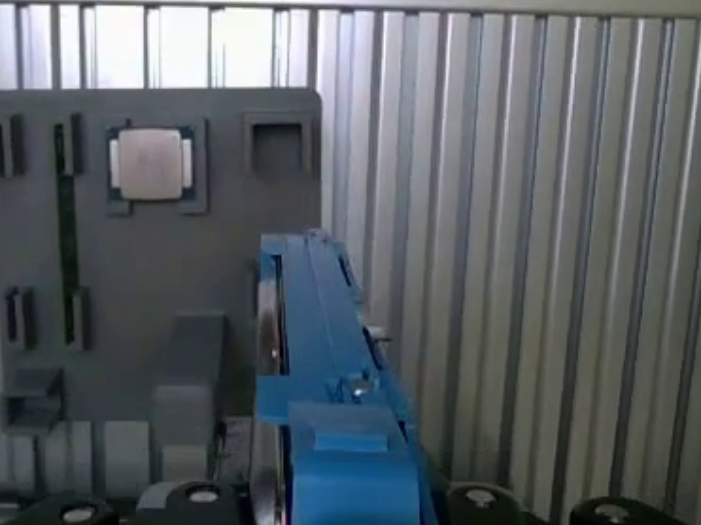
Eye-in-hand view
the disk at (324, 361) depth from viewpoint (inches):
6.0
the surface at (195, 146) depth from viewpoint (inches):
17.4
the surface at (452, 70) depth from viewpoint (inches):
18.6
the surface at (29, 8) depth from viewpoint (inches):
16.7
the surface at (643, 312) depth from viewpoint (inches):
20.6
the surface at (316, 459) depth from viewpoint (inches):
4.4
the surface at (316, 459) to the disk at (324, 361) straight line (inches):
1.6
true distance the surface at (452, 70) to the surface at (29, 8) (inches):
10.4
